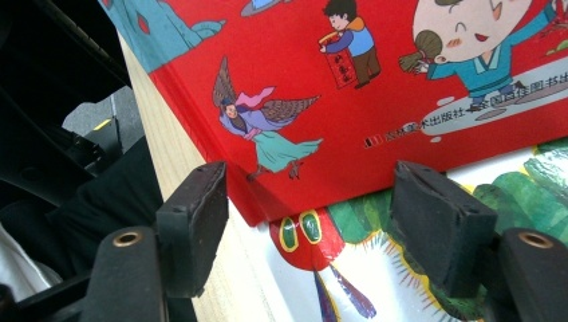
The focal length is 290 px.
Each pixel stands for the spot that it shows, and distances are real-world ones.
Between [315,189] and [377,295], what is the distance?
4.3 cm

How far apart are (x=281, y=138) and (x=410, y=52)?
51mm

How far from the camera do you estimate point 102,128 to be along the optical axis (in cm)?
129.9

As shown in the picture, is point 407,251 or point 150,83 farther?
point 150,83

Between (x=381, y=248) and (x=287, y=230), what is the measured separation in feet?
0.12

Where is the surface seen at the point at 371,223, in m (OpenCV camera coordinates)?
(0.033, 0.023, 0.109)

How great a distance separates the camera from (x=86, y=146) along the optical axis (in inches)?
45.46

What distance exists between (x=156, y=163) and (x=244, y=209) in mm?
95

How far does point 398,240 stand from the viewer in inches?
4.04

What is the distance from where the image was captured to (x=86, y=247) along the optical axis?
229mm

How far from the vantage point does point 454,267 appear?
64mm

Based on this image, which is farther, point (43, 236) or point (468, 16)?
point (43, 236)

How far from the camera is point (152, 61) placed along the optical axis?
102 millimetres

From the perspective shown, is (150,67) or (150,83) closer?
(150,67)

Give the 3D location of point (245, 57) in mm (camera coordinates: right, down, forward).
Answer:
(-12, -35, 97)

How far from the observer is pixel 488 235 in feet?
0.20

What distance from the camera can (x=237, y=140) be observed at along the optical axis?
0.11 metres

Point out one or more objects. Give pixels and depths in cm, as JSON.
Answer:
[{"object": "red picture book", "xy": [374, 81], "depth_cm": 9.5}, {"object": "flat white caterpillar book", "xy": [402, 282], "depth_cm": 9.7}]
